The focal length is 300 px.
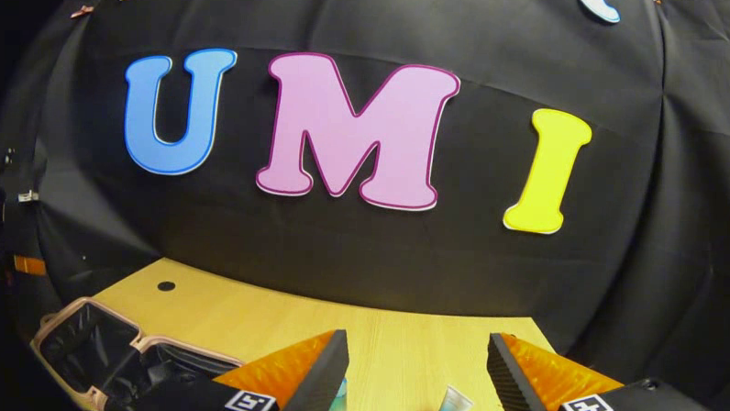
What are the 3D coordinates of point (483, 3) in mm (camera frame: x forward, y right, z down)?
(442, 222, -488)

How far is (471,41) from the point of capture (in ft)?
1.54

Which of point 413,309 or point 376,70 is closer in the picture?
point 376,70

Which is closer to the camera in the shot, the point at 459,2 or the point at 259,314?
the point at 459,2

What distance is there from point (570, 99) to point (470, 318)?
0.65 meters

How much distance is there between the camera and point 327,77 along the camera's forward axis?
0.51 meters

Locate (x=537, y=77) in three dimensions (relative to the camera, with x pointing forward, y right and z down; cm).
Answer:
(47.8, 34.4, -30.7)

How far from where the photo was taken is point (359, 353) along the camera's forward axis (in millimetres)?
531

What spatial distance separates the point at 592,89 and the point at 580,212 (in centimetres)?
33.7

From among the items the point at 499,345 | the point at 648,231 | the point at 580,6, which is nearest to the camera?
the point at 499,345

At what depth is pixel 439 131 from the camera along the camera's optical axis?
1.731 feet

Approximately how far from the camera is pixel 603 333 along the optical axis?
1.942 feet

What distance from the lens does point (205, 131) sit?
537 mm

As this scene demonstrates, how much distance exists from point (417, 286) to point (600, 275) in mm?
522

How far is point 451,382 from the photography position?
45.0 centimetres

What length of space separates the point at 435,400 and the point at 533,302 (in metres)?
0.41

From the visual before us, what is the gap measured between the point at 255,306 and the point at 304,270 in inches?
6.69

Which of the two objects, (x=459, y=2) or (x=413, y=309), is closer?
(x=459, y=2)

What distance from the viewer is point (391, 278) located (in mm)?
641

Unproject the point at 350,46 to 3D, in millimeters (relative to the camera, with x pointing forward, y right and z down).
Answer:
(489, -41, -343)

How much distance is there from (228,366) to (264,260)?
1.054ft

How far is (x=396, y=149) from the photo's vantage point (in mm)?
539

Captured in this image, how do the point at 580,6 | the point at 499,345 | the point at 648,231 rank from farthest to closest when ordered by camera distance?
the point at 648,231 → the point at 580,6 → the point at 499,345
